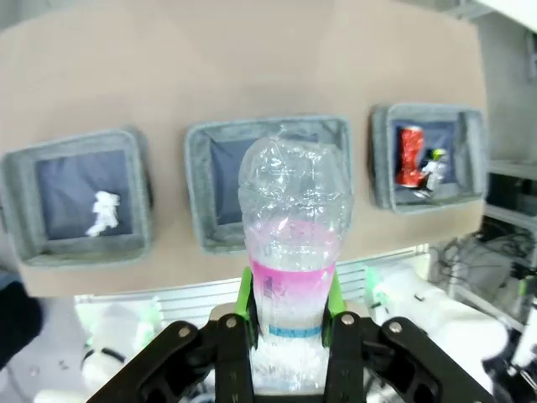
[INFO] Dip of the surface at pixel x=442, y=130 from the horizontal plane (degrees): 1
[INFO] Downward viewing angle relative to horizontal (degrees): 73
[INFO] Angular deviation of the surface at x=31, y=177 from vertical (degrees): 71
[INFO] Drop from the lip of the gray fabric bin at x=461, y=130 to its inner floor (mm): 75
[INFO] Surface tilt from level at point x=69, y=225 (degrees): 2
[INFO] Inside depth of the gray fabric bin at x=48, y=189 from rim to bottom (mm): 80
